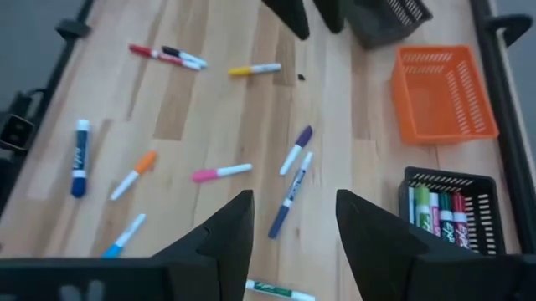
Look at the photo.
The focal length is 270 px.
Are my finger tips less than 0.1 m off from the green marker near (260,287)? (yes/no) no
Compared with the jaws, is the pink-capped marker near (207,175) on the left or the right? left
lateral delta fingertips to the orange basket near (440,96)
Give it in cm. From here, 27.0 cm right.
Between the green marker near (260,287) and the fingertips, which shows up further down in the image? The green marker near (260,287) is further down in the image.
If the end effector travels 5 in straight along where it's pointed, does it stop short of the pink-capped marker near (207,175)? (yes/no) yes
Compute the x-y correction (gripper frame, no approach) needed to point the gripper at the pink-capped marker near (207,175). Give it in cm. Move 10.0 cm left and 11.5 cm down.
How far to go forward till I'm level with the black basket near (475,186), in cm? Approx. 22.4 cm.
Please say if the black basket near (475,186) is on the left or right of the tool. Right, no doubt.
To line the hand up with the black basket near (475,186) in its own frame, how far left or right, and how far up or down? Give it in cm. Move the gripper 26.3 cm right and 11.4 cm down.
